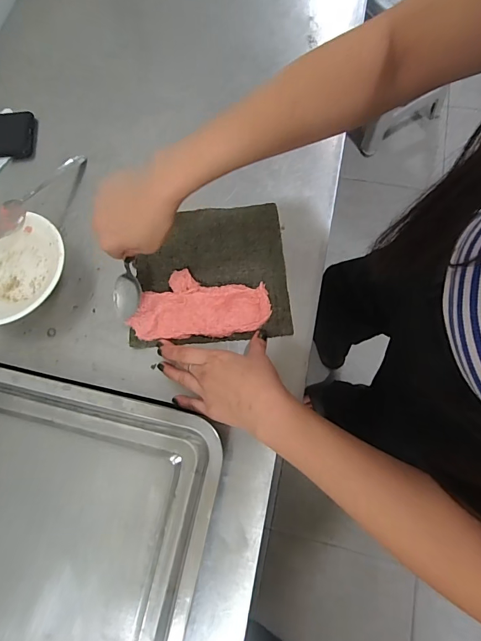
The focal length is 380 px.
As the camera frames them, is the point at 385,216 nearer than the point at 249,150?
No

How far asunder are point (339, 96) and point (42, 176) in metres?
0.455

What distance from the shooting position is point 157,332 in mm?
463

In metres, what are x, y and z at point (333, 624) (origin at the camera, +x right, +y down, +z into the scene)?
(0.247, 0.804, 1.125)

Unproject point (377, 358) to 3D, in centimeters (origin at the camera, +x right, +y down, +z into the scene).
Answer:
(42.3, 10.7, 120.7)

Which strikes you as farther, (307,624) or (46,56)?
(307,624)

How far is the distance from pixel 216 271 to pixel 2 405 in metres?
0.301

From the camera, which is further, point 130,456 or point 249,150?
point 130,456

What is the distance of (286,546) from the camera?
115.6 cm

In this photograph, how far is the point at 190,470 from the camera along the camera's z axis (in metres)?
0.435

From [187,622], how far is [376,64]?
518 millimetres

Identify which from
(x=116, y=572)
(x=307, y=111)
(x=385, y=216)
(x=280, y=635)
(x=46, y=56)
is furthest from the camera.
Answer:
(x=385, y=216)

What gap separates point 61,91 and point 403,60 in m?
0.551

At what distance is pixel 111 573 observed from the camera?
16.69 inches

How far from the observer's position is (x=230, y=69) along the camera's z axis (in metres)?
0.551

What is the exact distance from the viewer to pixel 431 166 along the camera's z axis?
143.4cm

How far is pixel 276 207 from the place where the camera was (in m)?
0.501

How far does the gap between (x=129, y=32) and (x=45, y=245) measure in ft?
1.258

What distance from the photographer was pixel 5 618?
42.1cm

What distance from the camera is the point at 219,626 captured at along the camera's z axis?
40.4 cm

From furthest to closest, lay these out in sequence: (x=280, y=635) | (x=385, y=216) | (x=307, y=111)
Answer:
(x=385, y=216) → (x=280, y=635) → (x=307, y=111)

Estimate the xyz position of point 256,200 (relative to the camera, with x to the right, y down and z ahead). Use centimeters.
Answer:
(2.1, -16.8, 51.1)

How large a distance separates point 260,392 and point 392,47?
28.8cm
